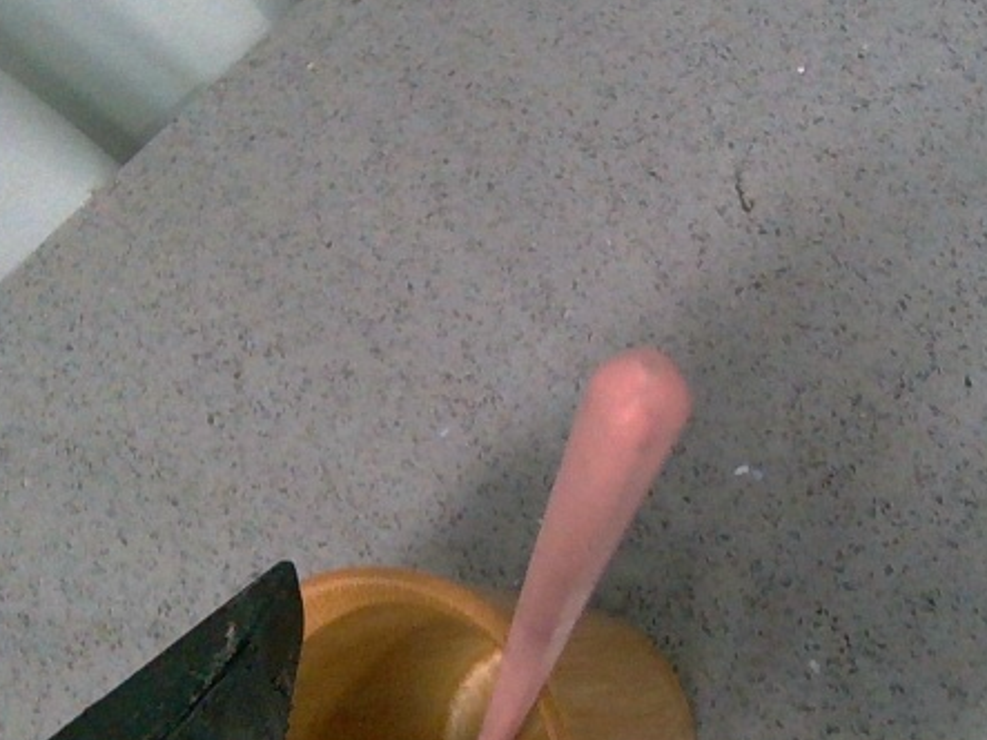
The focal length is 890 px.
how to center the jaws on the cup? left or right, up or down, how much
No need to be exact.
left: 54 mm / down: 95 mm

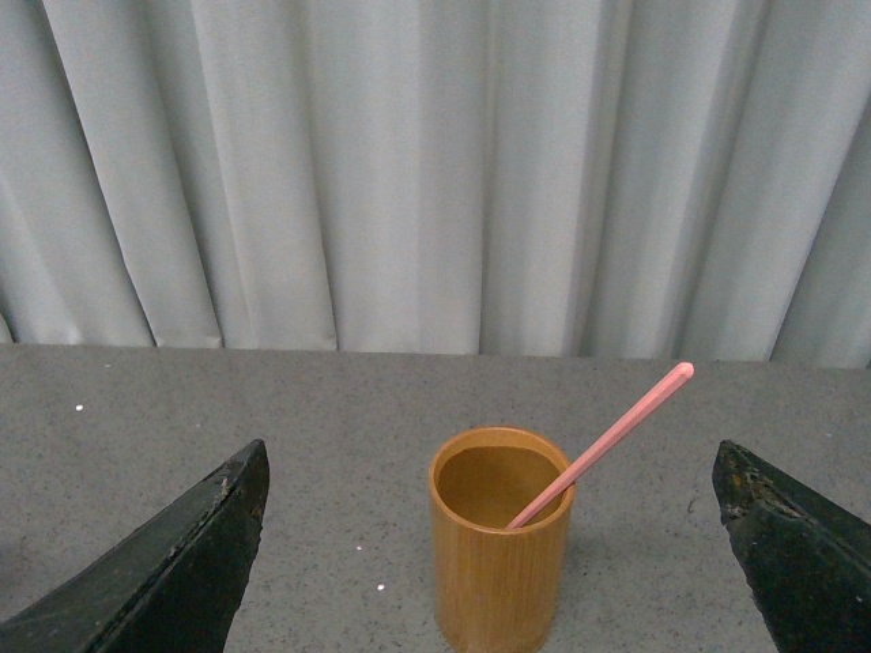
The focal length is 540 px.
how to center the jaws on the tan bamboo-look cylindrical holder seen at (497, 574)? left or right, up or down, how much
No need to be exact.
right: 25 mm / down: 189 mm

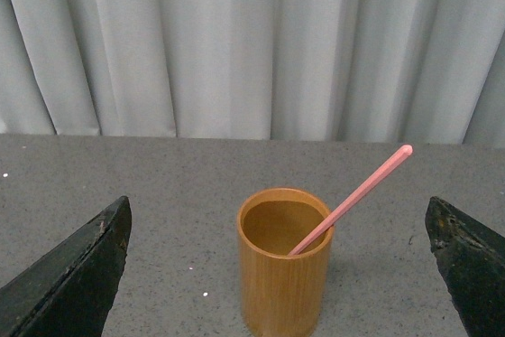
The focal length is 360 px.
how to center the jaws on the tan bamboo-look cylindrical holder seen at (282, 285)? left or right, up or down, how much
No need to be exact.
right: 25 mm / down: 189 mm

